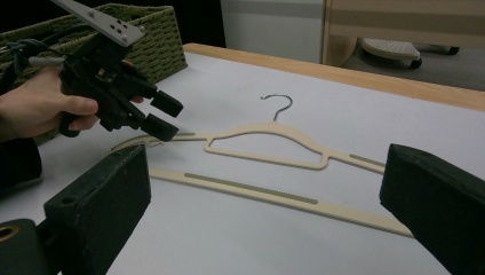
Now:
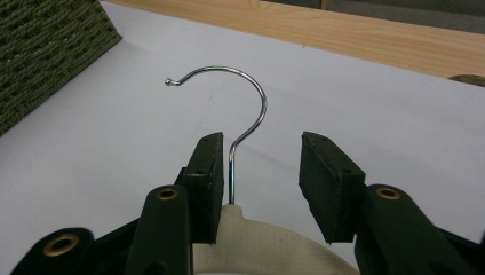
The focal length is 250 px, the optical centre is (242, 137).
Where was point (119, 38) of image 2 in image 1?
[186, 65]
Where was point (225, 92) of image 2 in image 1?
[246, 88]
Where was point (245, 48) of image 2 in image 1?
[258, 72]
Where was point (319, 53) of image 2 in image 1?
[297, 75]
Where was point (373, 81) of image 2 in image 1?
[321, 86]
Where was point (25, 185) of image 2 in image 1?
hidden
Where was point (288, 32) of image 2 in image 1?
[284, 70]
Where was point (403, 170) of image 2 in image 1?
[327, 114]
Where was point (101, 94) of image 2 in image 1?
[176, 88]
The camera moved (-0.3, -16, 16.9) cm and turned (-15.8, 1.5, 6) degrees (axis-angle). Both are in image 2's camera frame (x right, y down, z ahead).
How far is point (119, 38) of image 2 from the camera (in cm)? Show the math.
In image 1: (186, 65)
Lens distortion: small
With the camera's turn undone = (186, 65) rotated by (15.8, -1.5, -6) degrees = (159, -11)
Shift in y = -11 - 38 = -49 px
Pixels from centre = -11 - 137 = -148 px
Depth = (focal length * move down - pixels from centre * move ahead) / shift = (250 * (-16) - (-148) * 16.9) / (-49) = (-4000 - (-2501.2)) / (-49) = -1498.8 / (-49) = 30.6 cm
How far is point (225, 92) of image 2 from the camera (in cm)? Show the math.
In image 1: (246, 88)
Lens distortion: small
With the camera's turn undone = (246, 88) rotated by (15.8, -1.5, -6) degrees = (230, 11)
Shift in y = 11 - 92 = -81 px
Pixels from centre = 11 - 137 = -126 px
Depth = (focal length * move down - pixels from centre * move ahead) / shift = (250 * (-16) - (-126) * 16.9) / (-81) = (-4000 - (-2129.4)) / (-81) = -1870.6 / (-81) = 23.1 cm
